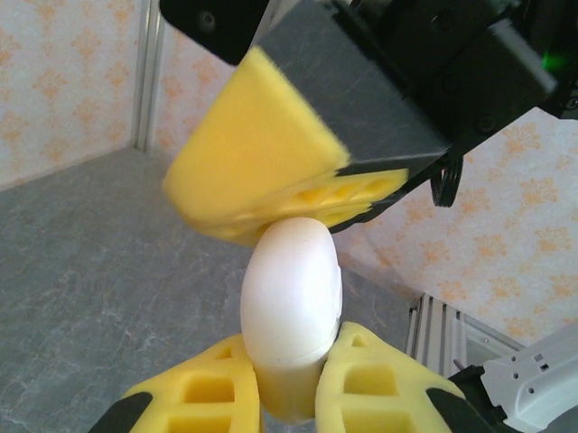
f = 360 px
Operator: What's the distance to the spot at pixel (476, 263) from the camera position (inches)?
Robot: 26.2 in
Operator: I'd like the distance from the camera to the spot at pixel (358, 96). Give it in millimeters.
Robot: 85 mm
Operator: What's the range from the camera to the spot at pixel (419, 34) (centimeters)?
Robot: 10.3 cm
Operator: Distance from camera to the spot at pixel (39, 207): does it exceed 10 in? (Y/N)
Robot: Y
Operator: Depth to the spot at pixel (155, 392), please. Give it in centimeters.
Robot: 6.2 cm
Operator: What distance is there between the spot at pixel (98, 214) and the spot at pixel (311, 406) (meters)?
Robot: 0.628 m
